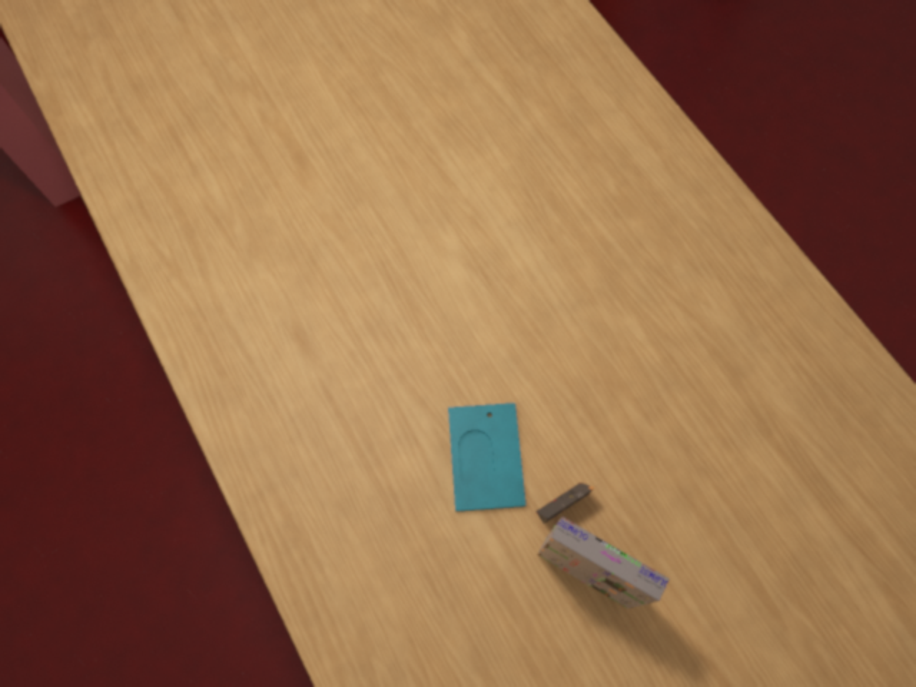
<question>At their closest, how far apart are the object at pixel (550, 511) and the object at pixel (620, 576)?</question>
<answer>Around 1.8 cm</answer>
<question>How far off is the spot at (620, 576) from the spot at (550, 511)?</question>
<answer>Around 18.3 cm</answer>
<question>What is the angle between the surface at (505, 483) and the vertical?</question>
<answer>Around 90°</answer>
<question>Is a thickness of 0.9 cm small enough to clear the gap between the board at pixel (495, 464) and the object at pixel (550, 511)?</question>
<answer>Yes</answer>
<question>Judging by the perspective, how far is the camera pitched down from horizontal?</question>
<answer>Around 68°</answer>
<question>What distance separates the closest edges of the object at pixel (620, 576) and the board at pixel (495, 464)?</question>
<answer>Around 5.0 cm</answer>
